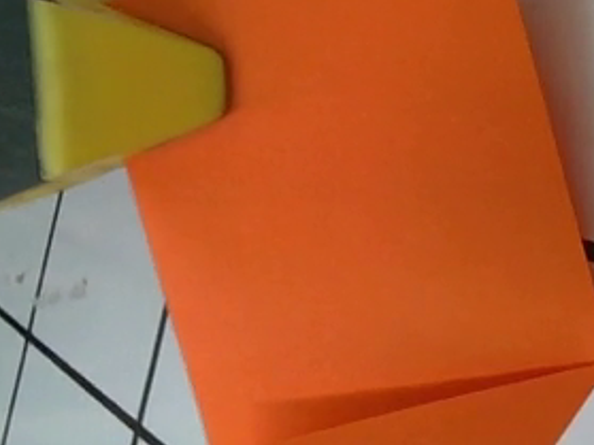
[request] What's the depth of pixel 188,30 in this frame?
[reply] 0.184 m
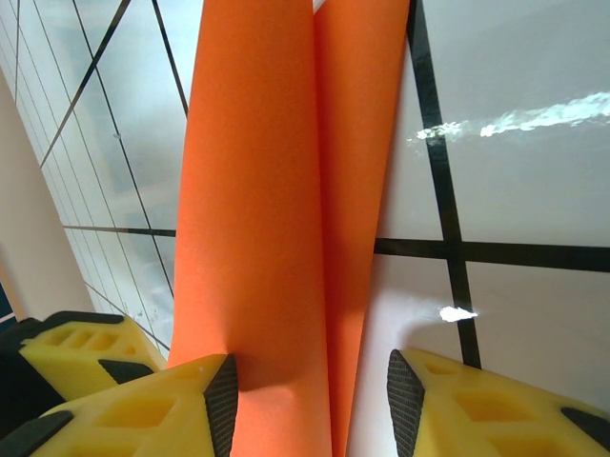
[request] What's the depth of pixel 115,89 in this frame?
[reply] 0.196 m
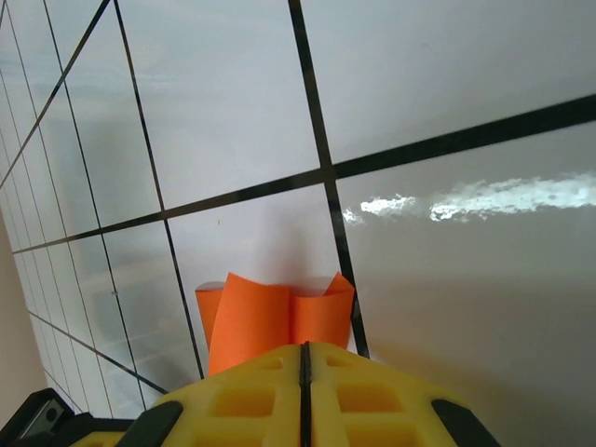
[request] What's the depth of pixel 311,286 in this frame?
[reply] 0.106 m
